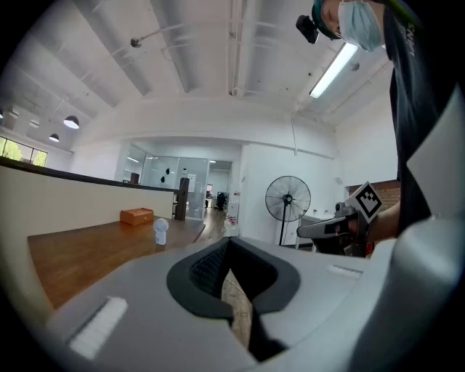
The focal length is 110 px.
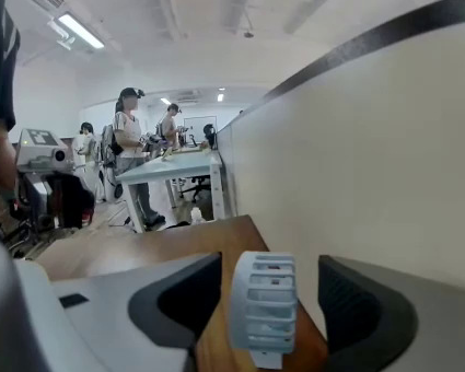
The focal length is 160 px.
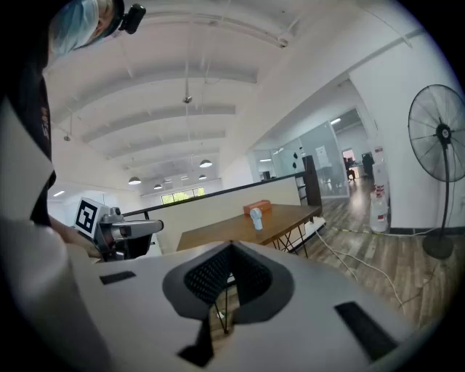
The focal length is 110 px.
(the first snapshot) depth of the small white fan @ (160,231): 0.48 m
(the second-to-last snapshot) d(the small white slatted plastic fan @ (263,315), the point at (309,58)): 5.15 m
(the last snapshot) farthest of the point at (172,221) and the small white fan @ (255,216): The point at (172,221)
